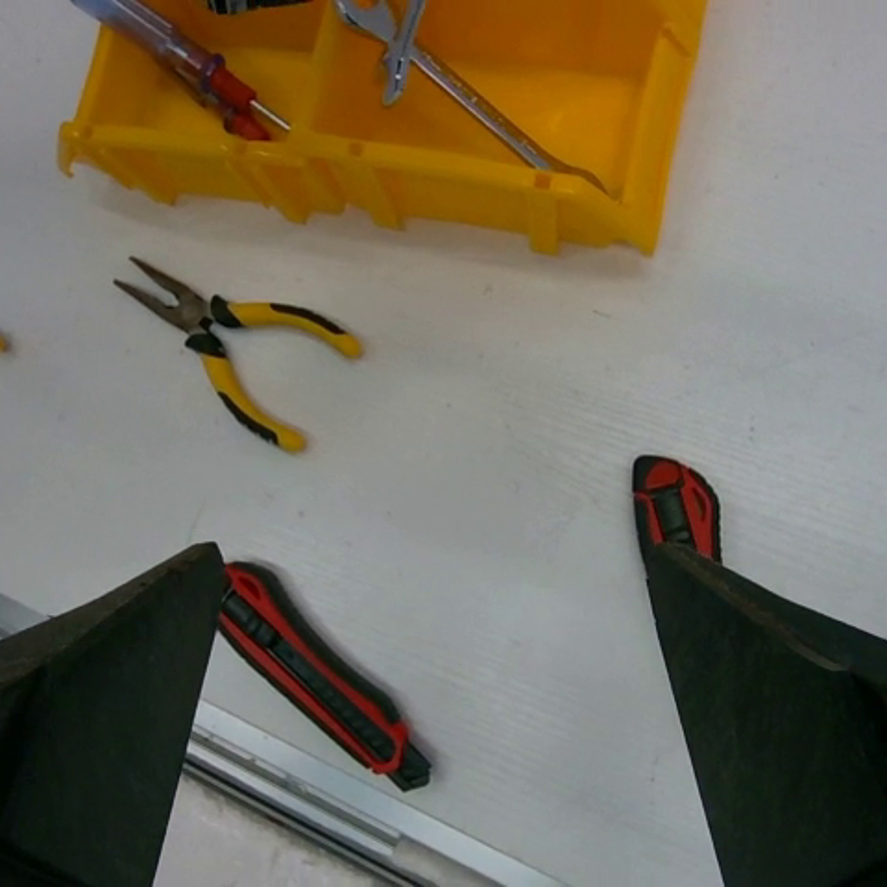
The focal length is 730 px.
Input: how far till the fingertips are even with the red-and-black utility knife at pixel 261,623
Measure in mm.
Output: 102 mm
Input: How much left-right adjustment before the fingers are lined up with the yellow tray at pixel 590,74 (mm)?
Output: 87 mm to the right
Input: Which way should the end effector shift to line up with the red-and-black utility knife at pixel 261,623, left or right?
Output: left
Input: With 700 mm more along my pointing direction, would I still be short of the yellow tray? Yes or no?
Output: no
